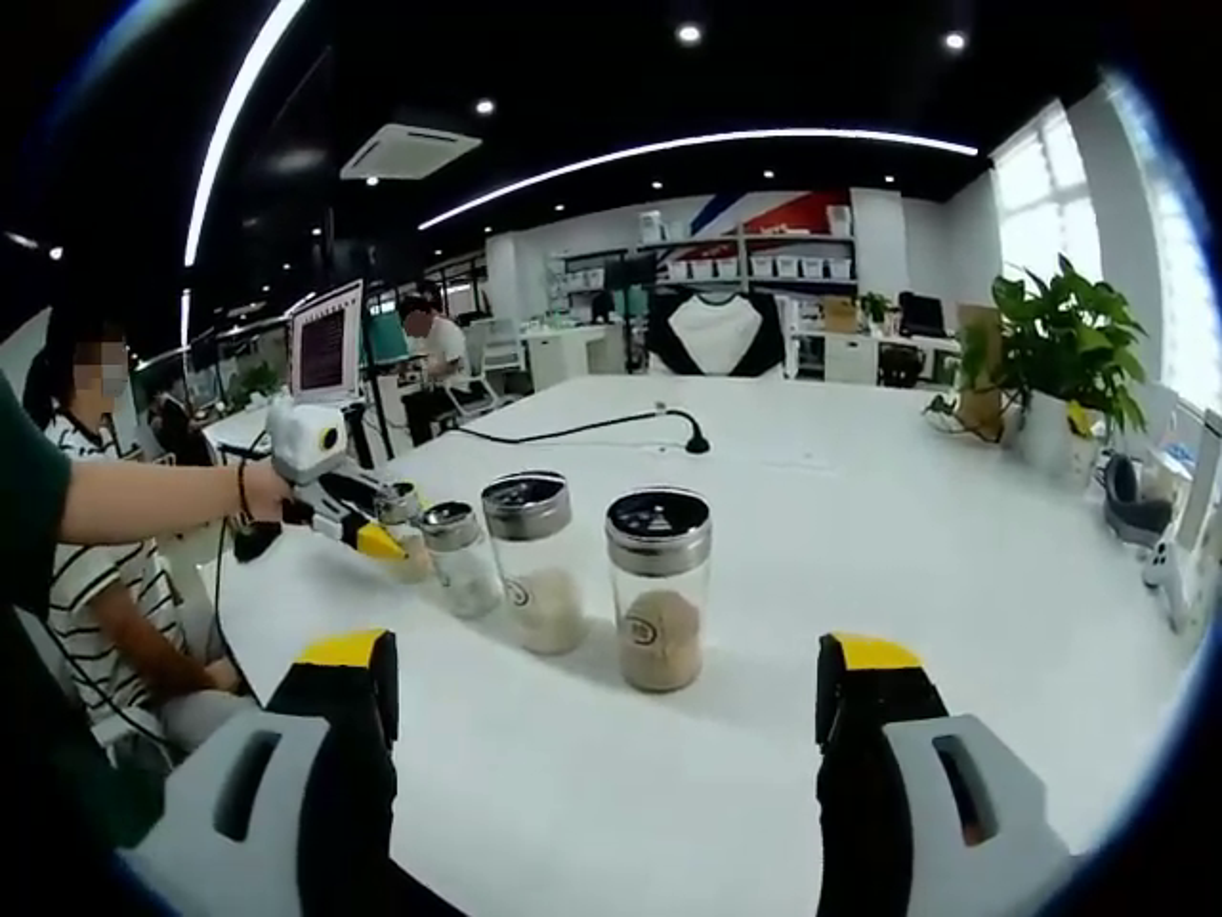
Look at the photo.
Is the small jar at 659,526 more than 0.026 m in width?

yes

